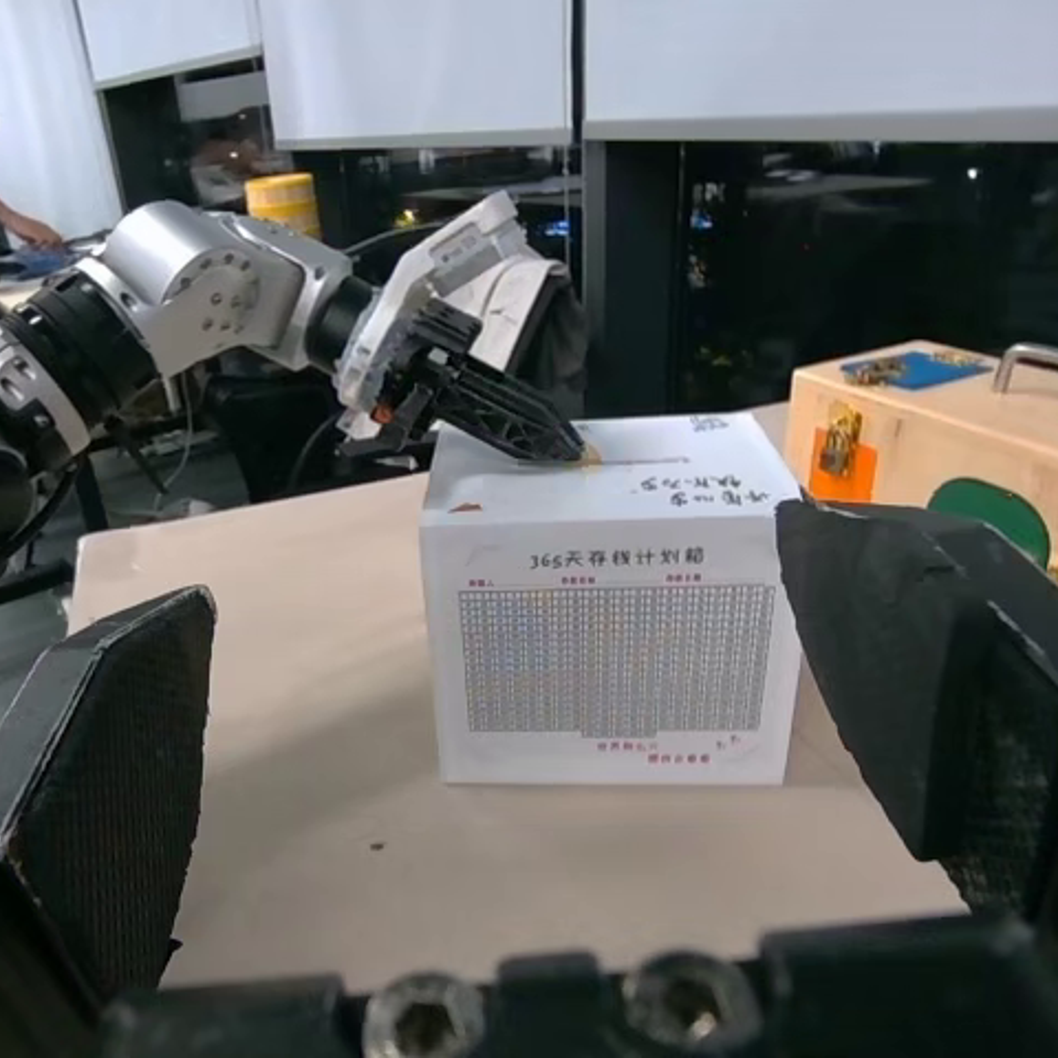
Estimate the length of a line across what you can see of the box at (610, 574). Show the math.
True span ~ 17.5 cm
Opposite edges: (610, 422), (610, 781)
Span in pixels = 781 - 422 = 359 px
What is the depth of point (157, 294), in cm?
37.4
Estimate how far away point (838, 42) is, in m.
0.962
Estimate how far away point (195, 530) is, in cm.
66.0
